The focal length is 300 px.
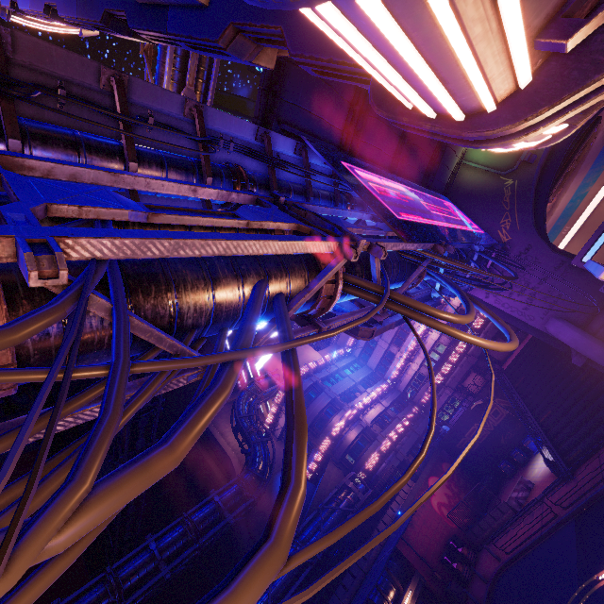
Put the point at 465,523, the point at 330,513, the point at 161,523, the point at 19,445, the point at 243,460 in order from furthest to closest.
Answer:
the point at 161,523 → the point at 243,460 → the point at 465,523 → the point at 330,513 → the point at 19,445

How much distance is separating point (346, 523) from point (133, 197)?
5.74 m

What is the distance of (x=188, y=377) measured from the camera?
13.3ft

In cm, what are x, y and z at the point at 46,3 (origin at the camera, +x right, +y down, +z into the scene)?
(-473, -554, 560)

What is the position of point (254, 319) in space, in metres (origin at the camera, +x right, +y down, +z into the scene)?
(-0.55, 0.20, 3.51)

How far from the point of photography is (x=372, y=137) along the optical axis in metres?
12.0

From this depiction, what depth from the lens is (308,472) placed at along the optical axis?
35094 mm

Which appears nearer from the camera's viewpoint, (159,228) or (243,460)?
(159,228)

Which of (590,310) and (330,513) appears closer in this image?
(590,310)

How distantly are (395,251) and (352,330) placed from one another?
8.38ft

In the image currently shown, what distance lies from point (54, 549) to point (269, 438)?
31566 millimetres

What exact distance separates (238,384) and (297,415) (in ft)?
145

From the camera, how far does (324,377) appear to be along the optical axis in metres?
38.7

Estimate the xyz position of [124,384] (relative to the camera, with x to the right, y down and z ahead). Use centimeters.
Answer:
(-113, 52, 191)

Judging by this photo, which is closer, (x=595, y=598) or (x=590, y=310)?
(x=595, y=598)

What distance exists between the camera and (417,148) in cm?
1513

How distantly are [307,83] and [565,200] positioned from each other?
42.2 metres

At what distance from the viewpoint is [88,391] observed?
279cm

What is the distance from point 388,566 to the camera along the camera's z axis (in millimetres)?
22391

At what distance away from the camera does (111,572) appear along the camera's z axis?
18.5m

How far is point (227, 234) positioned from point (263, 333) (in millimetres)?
1655

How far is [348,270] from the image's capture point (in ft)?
20.9

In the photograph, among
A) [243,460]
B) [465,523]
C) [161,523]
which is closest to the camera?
[465,523]
